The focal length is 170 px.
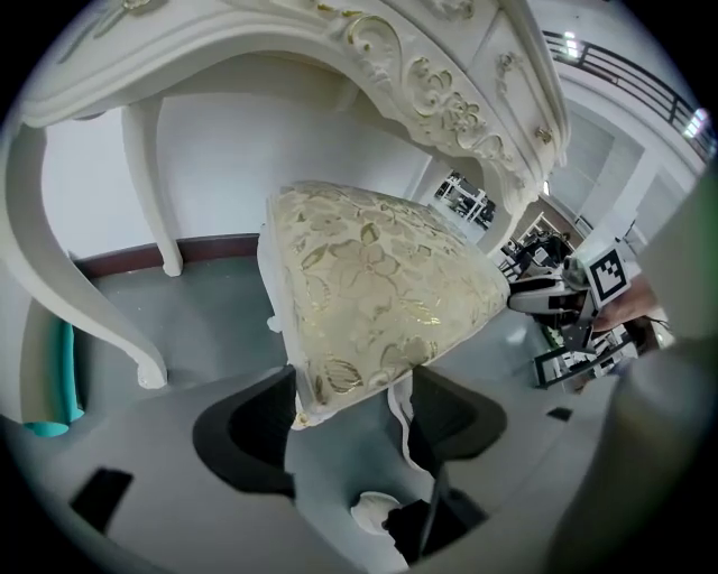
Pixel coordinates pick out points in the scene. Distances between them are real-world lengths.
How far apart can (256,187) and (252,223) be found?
14.0 centimetres

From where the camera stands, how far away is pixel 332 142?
419mm

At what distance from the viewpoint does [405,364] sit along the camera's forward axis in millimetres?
91

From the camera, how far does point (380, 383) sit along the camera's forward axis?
8.3cm

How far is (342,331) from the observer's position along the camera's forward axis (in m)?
0.089

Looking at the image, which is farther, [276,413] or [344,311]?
[344,311]

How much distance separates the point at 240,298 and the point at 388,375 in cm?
57.5

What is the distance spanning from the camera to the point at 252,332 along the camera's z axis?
0.450 metres

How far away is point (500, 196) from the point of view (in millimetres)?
236

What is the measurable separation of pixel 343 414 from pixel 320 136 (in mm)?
786

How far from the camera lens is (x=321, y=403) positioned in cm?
7.1

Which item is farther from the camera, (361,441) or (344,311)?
(361,441)

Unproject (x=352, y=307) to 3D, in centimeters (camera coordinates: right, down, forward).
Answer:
(-0.1, 1.2, 9.7)

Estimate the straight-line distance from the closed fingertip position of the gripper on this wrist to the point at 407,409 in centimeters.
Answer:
45.8

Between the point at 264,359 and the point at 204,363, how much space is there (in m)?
0.165

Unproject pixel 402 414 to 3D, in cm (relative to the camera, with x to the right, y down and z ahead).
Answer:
(13.7, 36.5, 41.1)

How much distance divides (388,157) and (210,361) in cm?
85.1

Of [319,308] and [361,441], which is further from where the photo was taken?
[361,441]

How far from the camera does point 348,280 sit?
0.103 metres

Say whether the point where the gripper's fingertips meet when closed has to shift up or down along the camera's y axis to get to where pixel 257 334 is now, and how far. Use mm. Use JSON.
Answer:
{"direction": "down", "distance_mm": 87}

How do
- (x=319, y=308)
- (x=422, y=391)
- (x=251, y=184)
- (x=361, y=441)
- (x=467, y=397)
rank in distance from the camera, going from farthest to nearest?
(x=251, y=184)
(x=361, y=441)
(x=319, y=308)
(x=422, y=391)
(x=467, y=397)

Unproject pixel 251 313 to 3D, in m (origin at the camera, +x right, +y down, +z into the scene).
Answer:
(-0.324, 0.083, 0.488)

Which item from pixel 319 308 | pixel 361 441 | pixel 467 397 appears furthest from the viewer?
pixel 361 441

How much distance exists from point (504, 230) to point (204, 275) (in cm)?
98.6

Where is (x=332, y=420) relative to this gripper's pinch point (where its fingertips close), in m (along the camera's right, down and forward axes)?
(-0.065, 0.300, 0.268)

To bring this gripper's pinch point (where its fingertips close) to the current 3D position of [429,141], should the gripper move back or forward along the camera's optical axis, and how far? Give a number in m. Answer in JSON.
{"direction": "forward", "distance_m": 0.029}

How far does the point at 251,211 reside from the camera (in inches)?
19.78
